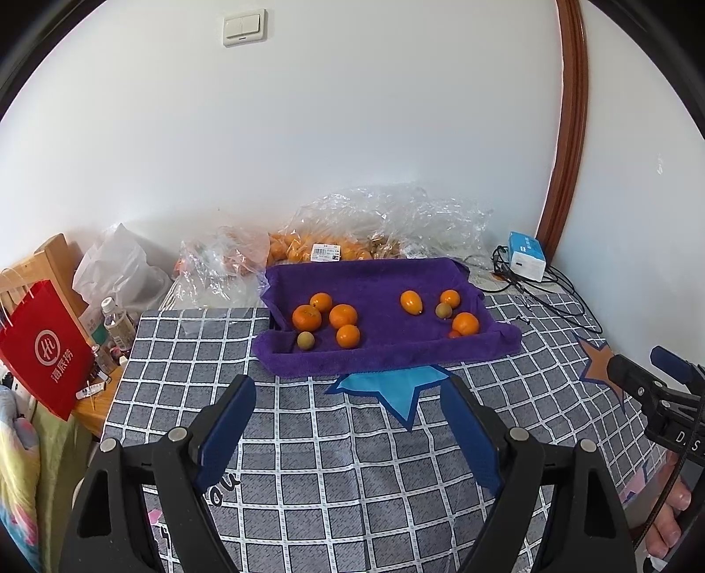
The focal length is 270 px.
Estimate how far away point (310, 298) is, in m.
0.443
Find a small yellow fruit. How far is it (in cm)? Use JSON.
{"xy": [304, 341], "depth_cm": 35.1}
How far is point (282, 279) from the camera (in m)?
0.446
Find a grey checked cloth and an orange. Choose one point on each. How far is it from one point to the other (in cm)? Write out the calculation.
Grey checked cloth: at (326, 484), depth: about 22.6 cm
Orange: at (307, 319), depth: about 37.1 cm
Offset across the image: about 16.2 cm
Depth offset = 37.1 - 22.6 = 14.5 cm
Distance = sqrt(offset across the image^2 + depth offset^2) = sqrt(16.2^2 + 14.5^2) = 21.7 cm
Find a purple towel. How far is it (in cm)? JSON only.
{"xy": [375, 301], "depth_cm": 44.2}
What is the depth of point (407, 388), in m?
0.325
